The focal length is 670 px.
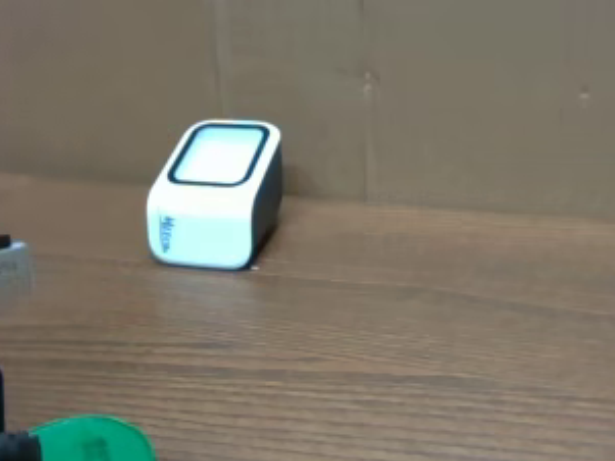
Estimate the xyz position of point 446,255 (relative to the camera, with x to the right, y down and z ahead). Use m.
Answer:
(0.116, 0.021, 0.543)

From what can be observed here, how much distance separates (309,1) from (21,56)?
331 mm

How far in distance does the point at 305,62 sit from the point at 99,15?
0.713 feet

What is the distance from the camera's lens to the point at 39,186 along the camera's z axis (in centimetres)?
73.9

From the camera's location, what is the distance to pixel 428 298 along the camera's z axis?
482 millimetres

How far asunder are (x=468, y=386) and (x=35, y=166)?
586 mm

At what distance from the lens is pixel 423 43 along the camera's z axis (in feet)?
1.879

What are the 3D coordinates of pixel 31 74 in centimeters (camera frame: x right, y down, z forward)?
(-29.2, -16.6, 72.7)

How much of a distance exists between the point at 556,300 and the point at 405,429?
0.178 metres

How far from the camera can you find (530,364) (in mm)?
406

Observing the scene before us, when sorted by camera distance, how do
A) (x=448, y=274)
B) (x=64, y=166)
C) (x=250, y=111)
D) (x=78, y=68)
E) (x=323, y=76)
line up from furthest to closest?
1. (x=64, y=166)
2. (x=78, y=68)
3. (x=250, y=111)
4. (x=323, y=76)
5. (x=448, y=274)

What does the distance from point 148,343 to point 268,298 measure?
92mm

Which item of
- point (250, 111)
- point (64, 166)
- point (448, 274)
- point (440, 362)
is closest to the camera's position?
point (440, 362)

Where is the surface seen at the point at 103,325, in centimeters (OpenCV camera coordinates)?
(-14.2, 6.7, 47.7)

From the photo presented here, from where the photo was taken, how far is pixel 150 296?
1.671ft

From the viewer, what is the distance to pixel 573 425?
0.355 m

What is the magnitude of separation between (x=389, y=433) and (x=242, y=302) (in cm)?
17.4

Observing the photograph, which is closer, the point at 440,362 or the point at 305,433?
the point at 305,433

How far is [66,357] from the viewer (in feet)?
1.457

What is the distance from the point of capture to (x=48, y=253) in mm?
585

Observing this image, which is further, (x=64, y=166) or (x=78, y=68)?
(x=64, y=166)

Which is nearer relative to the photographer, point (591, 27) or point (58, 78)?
point (591, 27)

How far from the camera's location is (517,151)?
0.584 metres
